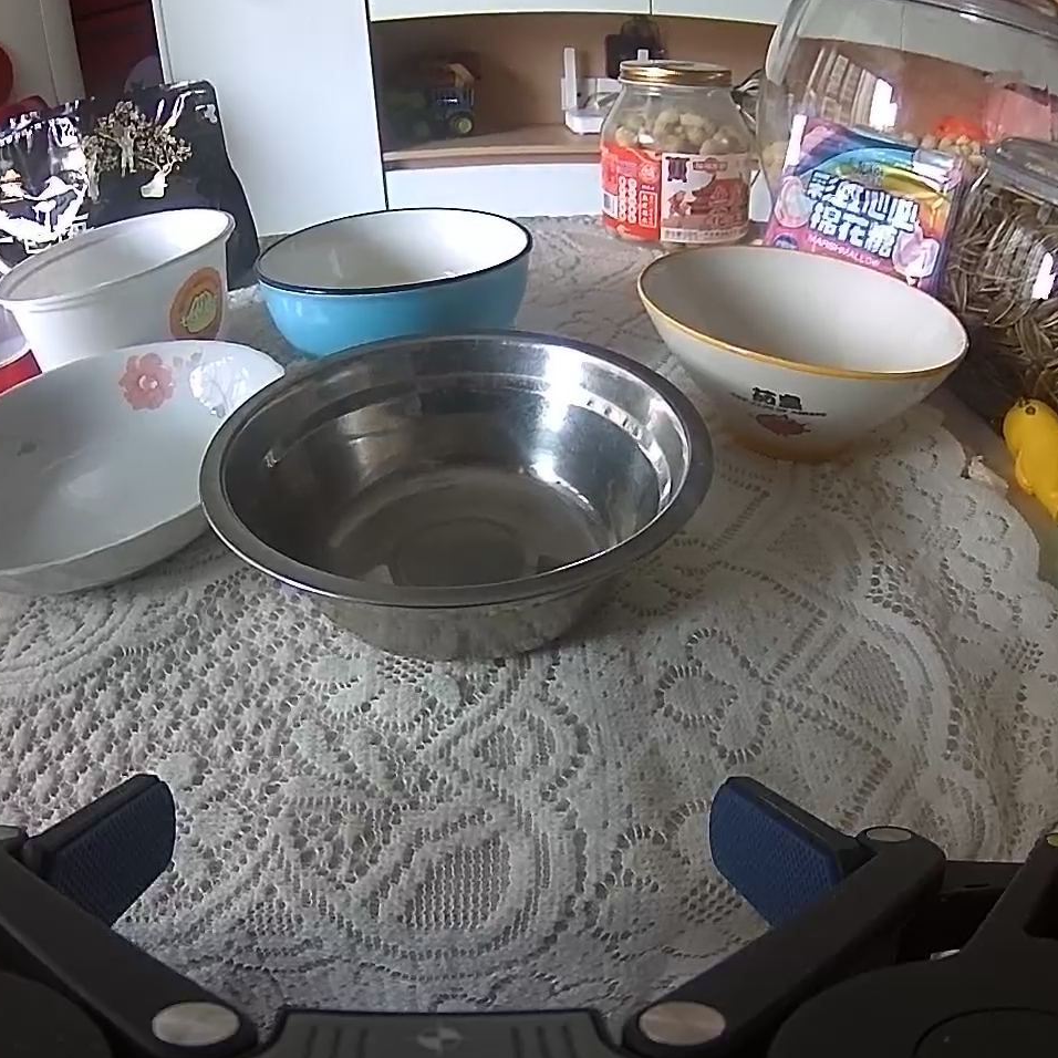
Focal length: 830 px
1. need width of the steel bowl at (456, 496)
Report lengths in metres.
0.156 metres
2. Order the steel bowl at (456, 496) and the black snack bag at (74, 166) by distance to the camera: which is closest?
the steel bowl
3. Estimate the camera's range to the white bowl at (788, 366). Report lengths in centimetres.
27.9 centimetres
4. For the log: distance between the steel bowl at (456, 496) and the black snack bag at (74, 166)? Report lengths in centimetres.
43.0 centimetres
